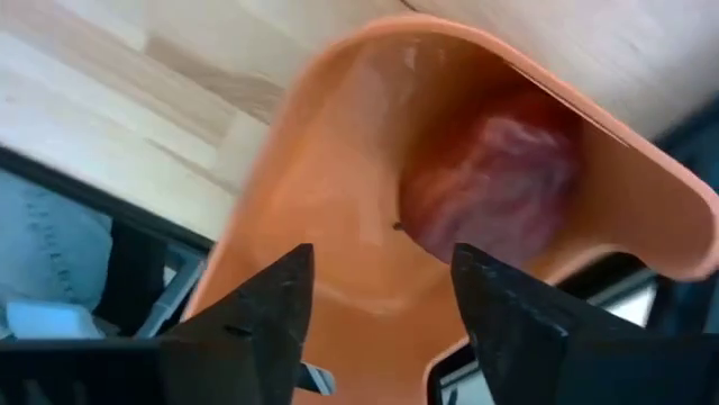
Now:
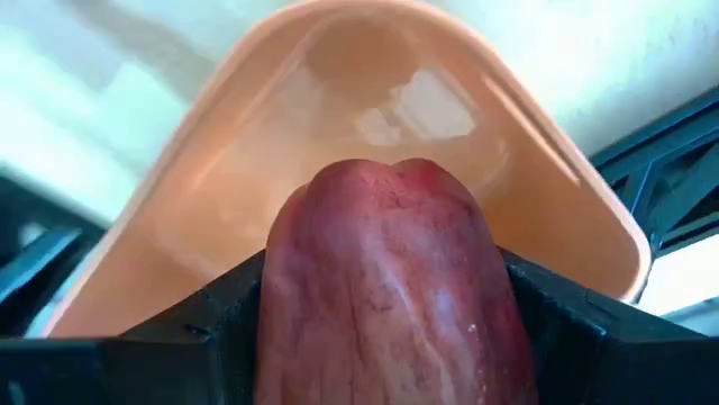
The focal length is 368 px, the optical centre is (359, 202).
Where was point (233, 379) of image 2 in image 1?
on the gripper
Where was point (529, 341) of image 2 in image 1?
on the gripper
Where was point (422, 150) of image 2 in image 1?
hidden
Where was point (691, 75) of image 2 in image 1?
out of view
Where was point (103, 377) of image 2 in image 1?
on the gripper
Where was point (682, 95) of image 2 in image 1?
out of view
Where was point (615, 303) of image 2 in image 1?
on the gripper
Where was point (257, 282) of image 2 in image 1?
on the gripper
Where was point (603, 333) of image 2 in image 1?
on the gripper
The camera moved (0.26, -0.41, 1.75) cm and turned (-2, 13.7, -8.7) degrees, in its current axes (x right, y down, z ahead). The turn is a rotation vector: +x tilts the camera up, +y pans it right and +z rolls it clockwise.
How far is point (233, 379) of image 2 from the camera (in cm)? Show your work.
Match in image 1: it moves with the camera, so can't triangulate
Depth ≈ 6.7 cm
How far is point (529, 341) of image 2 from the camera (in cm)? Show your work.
Match in image 1: it moves with the camera, so can't triangulate
Depth ≈ 8.0 cm
